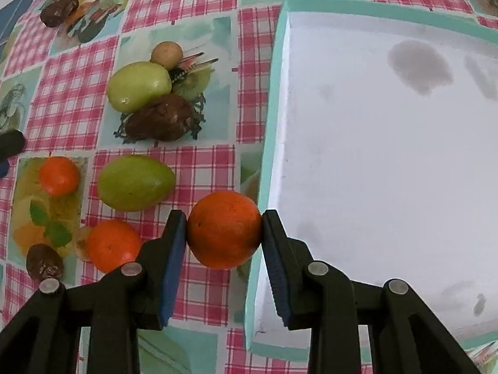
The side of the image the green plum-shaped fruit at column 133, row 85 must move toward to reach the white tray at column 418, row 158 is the right.
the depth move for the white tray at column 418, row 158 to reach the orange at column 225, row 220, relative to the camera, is closer
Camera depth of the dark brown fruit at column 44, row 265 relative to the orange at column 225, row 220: farther.
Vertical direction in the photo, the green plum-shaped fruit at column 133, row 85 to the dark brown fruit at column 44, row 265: down.
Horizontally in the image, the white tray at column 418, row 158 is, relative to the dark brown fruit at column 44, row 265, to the right.
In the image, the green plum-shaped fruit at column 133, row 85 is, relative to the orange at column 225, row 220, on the left.
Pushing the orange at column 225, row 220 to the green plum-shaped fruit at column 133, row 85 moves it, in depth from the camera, farther
